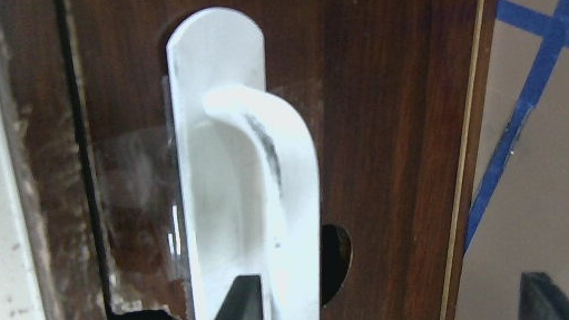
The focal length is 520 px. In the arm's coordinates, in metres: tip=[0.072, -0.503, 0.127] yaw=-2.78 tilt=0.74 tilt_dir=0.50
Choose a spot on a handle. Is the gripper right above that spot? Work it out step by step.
Handle: pixel (266, 222)
Spot straight below the gripper: (561, 185)
Error right in the image ≈ -0.012 m
Error up in the image ≈ 0.030 m (measured in the arm's xy plane; from this camera angle, the point appears below the landing spot)
Image right, in the arm's axes = (cos(yaw), sin(yaw)) = (cos(-2.78), sin(-2.78)) = (-0.935, -0.354)
Image up, in the arm's axes = (-sin(yaw), cos(yaw)) = (0.354, -0.935)
Move = error right * image right + error up * image up = -0.012 * (-0.935, -0.354) + 0.030 * (0.354, -0.935) = (0.022, -0.024) m
Goal = tip + move = (0.072, -0.503) + (0.022, -0.024) = (0.094, -0.527) m
Distance to move = sqrt(0.022^2 + (-0.024)^2) = 0.033 m
Lined up (within 0.02 m)? 0.033 >= 0.02, so no
